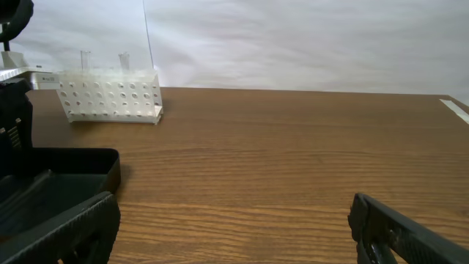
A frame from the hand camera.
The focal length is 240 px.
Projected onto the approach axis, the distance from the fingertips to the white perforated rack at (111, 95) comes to 0.321m.
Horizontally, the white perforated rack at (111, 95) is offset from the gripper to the left.
